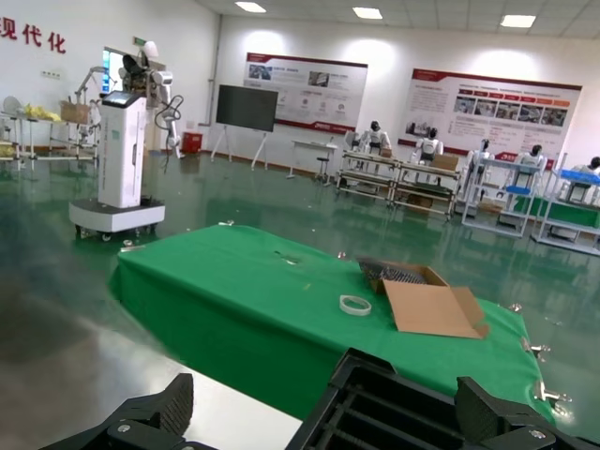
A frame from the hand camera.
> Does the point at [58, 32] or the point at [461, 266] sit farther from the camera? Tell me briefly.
The point at [58, 32], I'd say.
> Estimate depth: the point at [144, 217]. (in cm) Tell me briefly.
The depth is 317 cm.
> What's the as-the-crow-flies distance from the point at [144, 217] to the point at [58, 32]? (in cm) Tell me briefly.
The distance is about 425 cm.
